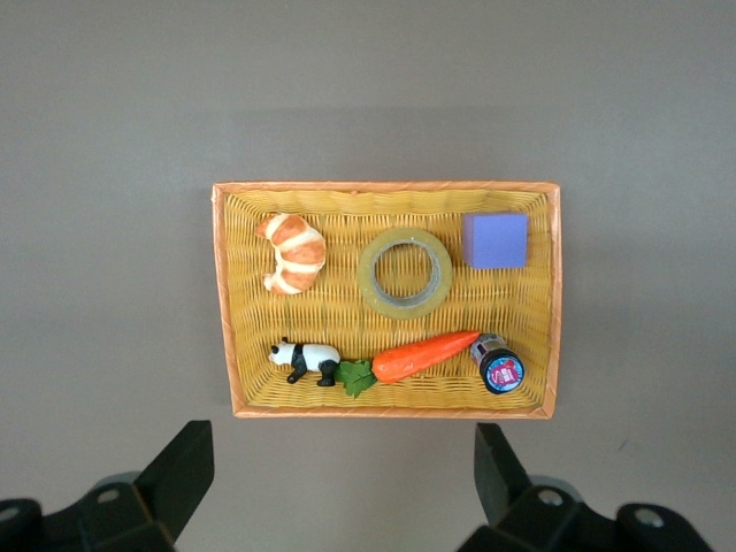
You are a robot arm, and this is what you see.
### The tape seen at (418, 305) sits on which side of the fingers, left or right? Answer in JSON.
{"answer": "right"}

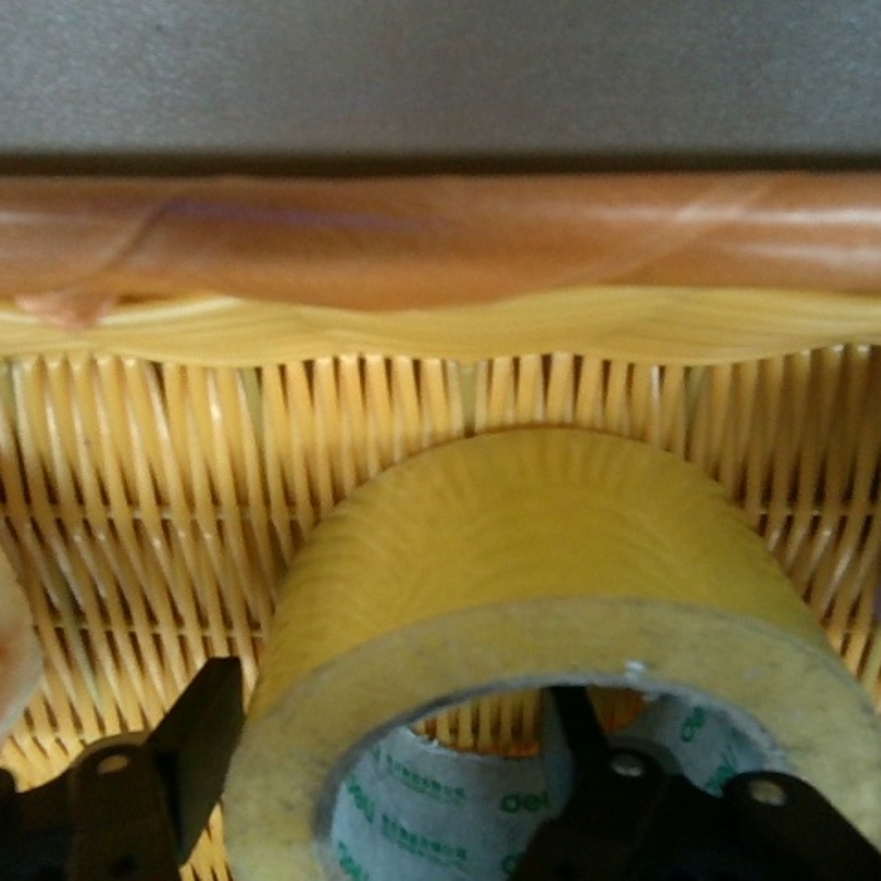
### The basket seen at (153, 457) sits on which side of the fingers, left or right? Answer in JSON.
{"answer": "left"}

